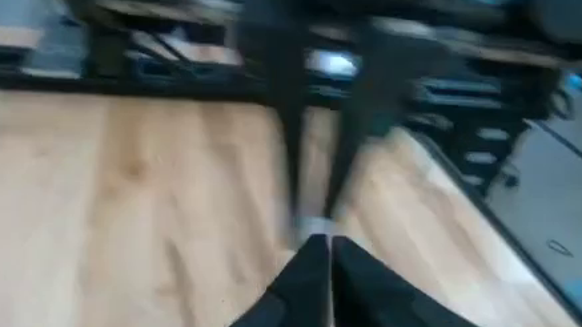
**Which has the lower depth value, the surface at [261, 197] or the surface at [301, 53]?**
The surface at [301, 53] is nearer.

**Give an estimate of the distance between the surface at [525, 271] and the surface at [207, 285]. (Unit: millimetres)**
My estimate is 273 millimeters.

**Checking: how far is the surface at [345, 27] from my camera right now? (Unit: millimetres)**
Looks like 147 millimeters.

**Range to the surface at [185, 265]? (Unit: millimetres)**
It's roughly 305 millimeters from the lens.

